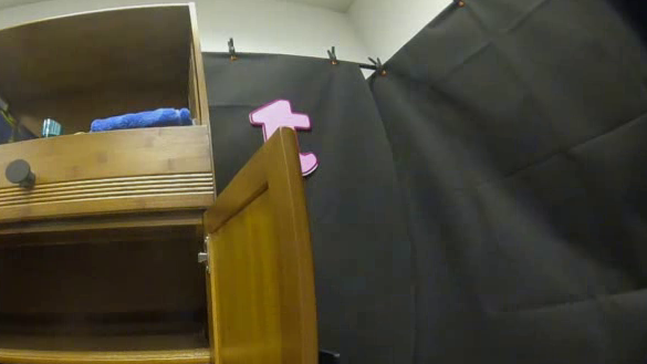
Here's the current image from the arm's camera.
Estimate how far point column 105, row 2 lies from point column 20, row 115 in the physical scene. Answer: roughly 159.3 centimeters
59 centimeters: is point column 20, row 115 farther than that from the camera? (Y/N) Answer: Y
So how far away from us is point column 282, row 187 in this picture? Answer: The depth is 24.6 centimeters.
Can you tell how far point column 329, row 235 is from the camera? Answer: Approximately 104.2 centimeters.
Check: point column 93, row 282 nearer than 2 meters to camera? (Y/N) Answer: Y
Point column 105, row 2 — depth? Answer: 177.3 centimeters, roughly.
